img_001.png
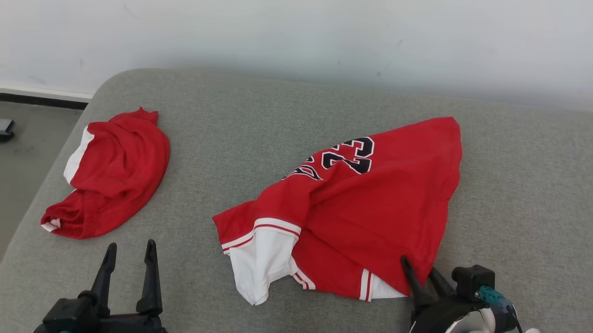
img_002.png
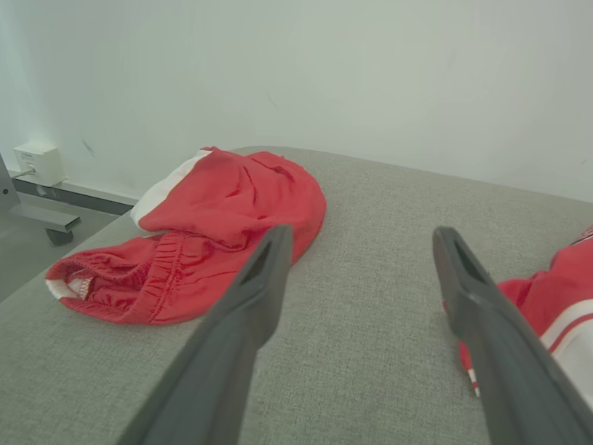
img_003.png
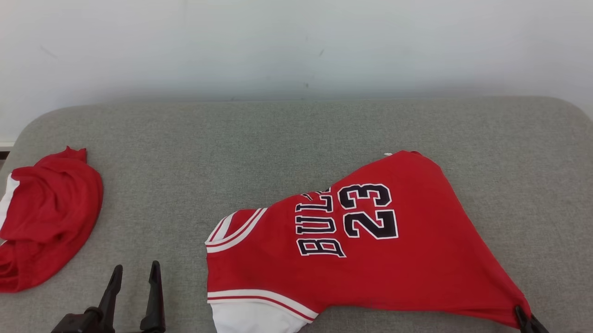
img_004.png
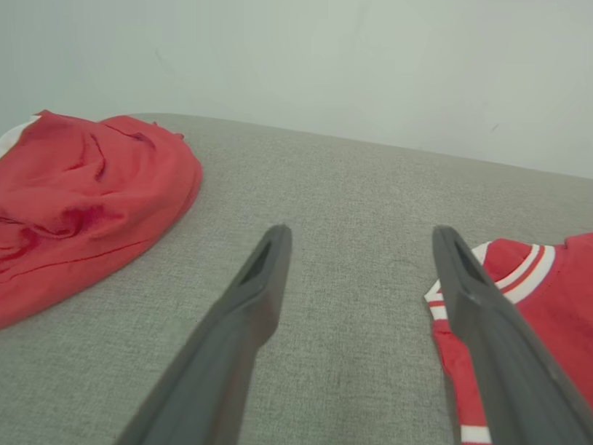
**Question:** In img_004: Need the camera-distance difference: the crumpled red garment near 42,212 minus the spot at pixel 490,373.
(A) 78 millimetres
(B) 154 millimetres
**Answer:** B

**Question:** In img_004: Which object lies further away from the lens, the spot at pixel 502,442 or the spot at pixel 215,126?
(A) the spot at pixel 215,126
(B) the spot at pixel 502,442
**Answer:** A

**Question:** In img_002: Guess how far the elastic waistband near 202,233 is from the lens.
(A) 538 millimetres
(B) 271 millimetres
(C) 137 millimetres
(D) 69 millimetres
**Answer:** B

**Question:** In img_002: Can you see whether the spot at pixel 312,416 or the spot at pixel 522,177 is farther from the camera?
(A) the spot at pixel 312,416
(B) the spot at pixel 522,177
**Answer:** B

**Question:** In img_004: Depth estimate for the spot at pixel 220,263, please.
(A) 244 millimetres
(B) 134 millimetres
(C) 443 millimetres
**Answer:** A

